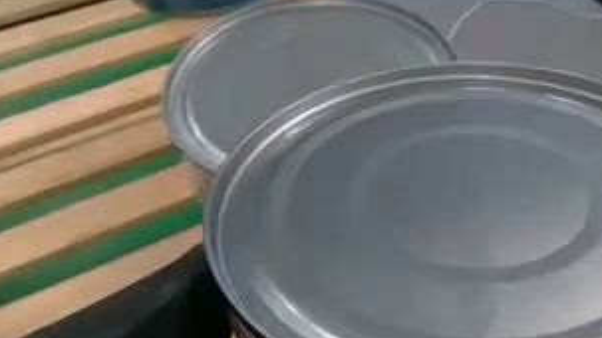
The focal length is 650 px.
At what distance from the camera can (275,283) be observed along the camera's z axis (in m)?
0.089

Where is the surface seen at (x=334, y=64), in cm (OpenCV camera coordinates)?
(1.0, -3.0, 18.6)

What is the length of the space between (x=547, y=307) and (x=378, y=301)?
0.022m

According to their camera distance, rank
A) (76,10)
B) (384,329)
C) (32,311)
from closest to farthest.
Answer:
1. (384,329)
2. (32,311)
3. (76,10)

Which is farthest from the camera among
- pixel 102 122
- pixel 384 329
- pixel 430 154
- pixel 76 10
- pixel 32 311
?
pixel 76 10

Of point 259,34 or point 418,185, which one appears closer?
point 418,185

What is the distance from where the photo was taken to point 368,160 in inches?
4.11

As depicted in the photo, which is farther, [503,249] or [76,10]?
[76,10]

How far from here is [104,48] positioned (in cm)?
26.4

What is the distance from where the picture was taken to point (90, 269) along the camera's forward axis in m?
0.198

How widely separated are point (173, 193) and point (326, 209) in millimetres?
119

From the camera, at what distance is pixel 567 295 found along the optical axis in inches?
3.17

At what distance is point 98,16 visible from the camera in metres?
0.281

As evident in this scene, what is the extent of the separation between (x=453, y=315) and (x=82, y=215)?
152mm

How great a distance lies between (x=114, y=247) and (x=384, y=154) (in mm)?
122

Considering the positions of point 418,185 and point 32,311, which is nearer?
point 418,185

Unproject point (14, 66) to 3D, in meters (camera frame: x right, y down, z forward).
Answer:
(-0.110, -0.040, 0.275)

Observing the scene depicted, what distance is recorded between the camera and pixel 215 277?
0.089m

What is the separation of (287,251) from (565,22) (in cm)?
206.0

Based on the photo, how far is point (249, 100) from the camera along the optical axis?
181 millimetres

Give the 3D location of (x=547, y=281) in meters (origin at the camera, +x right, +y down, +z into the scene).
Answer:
(0.033, 0.015, 0.083)

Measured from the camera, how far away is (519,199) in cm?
9.4

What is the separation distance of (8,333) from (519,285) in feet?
0.488
